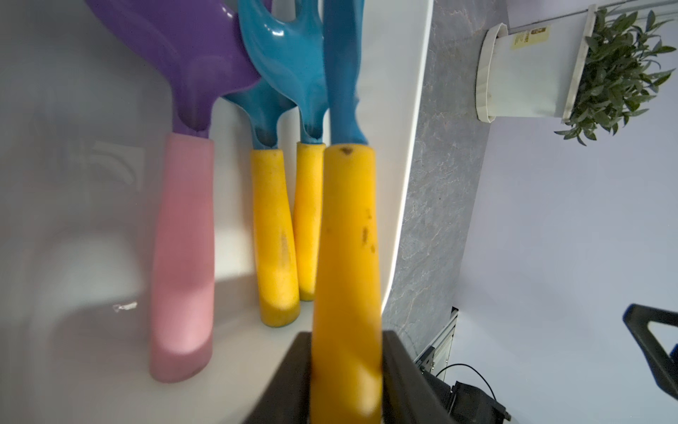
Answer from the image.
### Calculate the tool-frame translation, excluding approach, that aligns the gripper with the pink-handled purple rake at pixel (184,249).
6 centimeters to the left and 3 centimeters up

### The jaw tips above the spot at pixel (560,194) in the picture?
no

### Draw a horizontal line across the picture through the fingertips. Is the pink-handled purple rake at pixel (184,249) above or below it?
above

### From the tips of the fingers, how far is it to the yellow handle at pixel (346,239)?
5 centimeters

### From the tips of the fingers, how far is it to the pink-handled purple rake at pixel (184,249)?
7 centimeters

